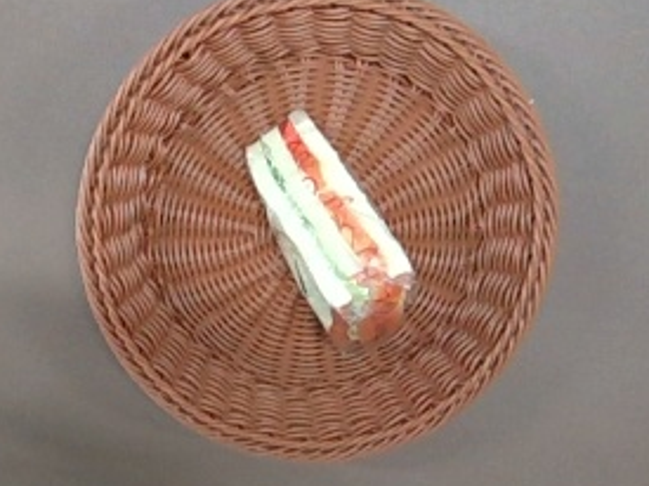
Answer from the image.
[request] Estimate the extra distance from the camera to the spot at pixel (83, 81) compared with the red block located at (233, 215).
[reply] Not in frame.
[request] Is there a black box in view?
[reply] Nope.
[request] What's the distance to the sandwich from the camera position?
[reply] 52.3cm.
